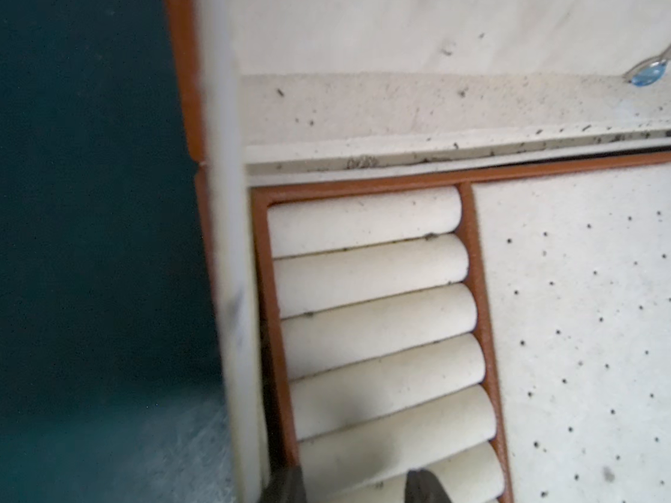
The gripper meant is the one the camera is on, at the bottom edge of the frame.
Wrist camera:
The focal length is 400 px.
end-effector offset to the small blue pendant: right by 99mm, then up by 80mm, then forward by 85mm
